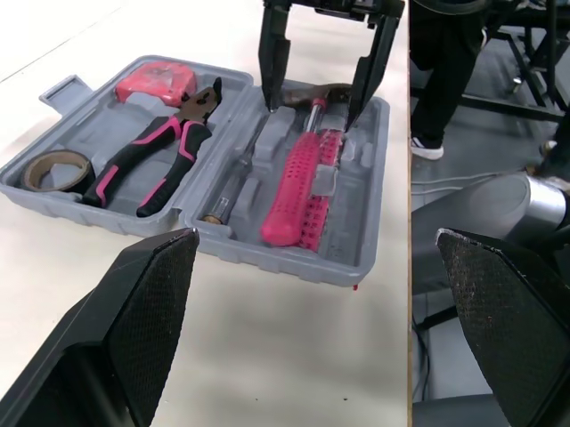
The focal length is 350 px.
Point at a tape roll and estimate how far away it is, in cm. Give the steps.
Location: (40, 165)
Opposite edges: (23, 170), (94, 172)
Apparent size = sqrt((94 - 23)**2 + (172 - 170)**2) = 71 px
Real size ~ 4.5 cm
Depth = focal length * real size / apparent size = 350 * 4.5 / 71 = 22.2 cm
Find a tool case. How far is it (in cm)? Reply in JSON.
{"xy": [98, 124], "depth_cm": 28.0}
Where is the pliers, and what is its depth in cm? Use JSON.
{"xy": [184, 126], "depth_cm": 27.5}
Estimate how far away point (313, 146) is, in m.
0.262
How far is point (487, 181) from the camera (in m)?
0.383
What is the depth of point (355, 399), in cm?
16.9
